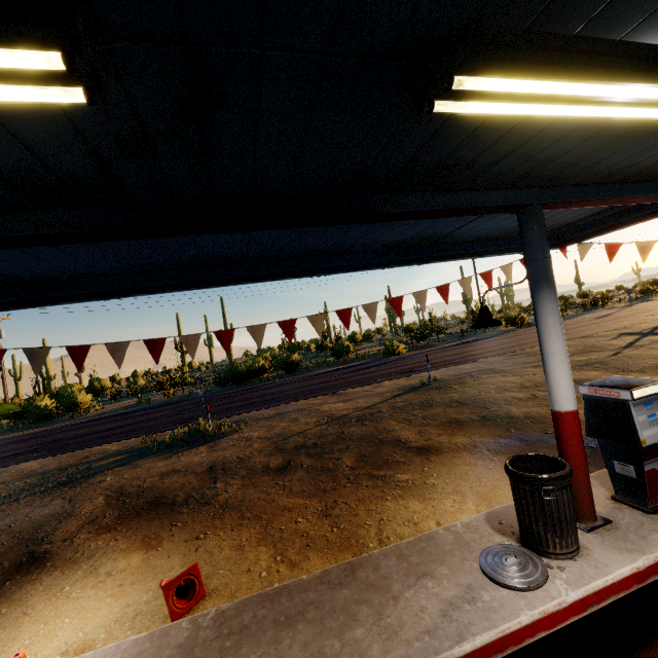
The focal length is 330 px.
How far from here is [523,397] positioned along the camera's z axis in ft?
30.8

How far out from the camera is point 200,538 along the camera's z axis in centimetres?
522

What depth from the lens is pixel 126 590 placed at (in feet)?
14.2

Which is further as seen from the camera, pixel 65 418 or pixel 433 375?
pixel 65 418

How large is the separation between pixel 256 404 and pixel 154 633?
11.2m

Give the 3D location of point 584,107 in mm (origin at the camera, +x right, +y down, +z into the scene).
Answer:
(1656, -1436, 2133)

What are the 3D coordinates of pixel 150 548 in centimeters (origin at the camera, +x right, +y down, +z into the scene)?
(-278, 342, 513)

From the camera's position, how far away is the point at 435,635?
287 cm

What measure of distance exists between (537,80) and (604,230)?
5.87 m

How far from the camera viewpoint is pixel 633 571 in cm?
322

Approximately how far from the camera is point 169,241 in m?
3.81

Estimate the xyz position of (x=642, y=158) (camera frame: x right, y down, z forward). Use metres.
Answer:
(3.47, -1.89, 3.65)

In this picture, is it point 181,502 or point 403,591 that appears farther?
point 181,502

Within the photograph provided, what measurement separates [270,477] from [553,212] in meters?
7.23

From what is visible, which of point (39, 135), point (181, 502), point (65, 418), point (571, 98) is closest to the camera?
point (39, 135)

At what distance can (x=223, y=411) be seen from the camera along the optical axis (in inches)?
557

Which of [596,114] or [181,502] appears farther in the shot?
[181,502]

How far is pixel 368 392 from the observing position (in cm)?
1329

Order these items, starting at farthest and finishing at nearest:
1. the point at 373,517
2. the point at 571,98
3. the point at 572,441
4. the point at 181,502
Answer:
the point at 181,502 > the point at 373,517 > the point at 572,441 > the point at 571,98

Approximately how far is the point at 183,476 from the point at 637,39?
9.36 meters

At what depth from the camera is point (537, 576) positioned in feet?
10.7

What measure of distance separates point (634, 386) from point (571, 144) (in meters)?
2.95

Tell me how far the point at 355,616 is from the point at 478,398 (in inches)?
316
